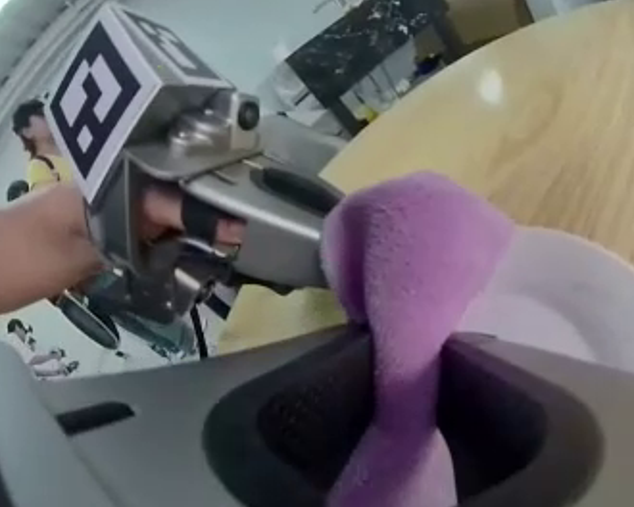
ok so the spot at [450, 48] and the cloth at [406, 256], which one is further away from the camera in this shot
spot at [450, 48]

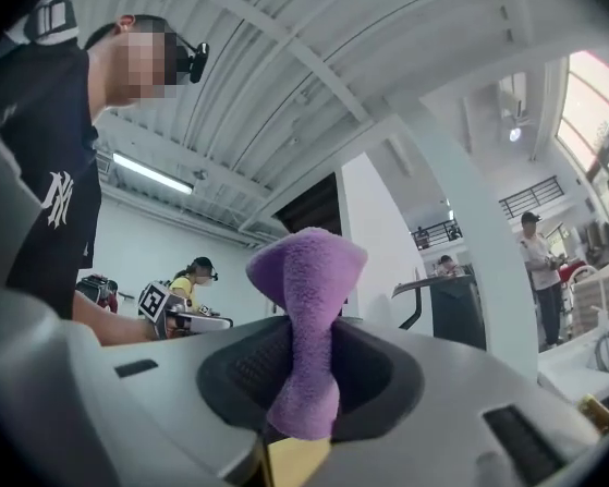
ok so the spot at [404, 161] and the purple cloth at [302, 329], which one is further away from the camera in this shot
spot at [404, 161]

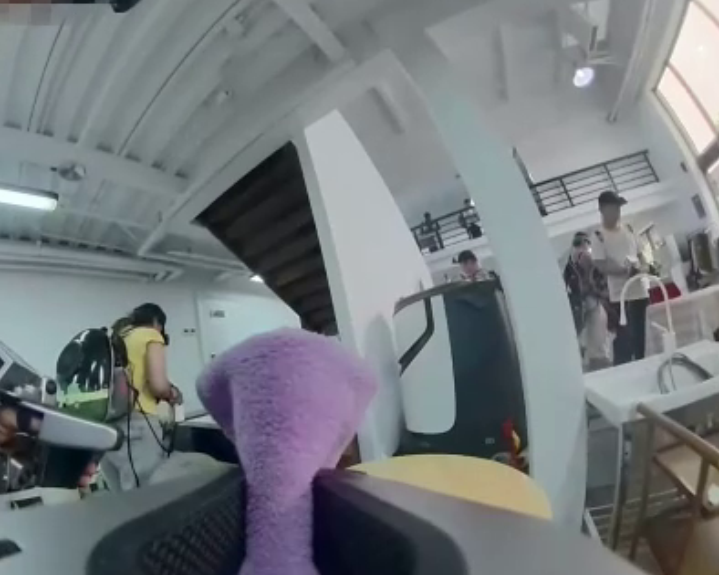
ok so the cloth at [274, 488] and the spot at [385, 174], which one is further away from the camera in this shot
spot at [385, 174]

